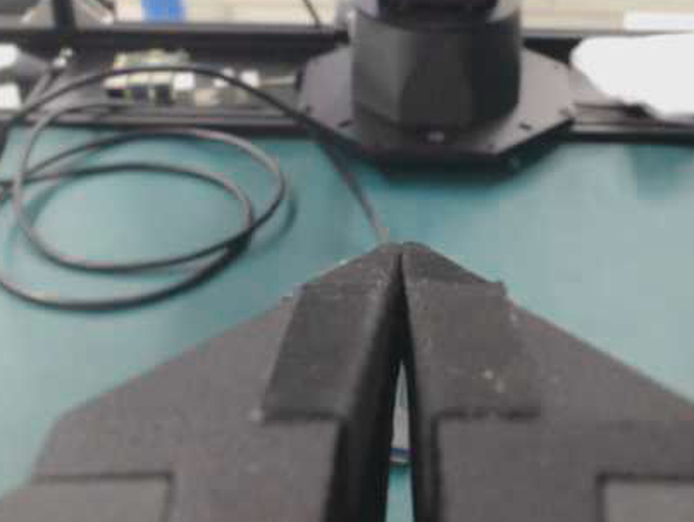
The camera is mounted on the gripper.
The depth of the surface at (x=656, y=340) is 50.9 cm.
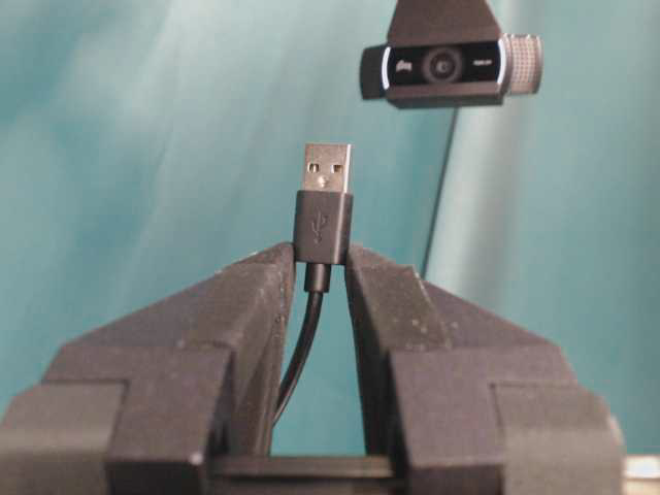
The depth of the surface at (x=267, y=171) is 45.2 cm.
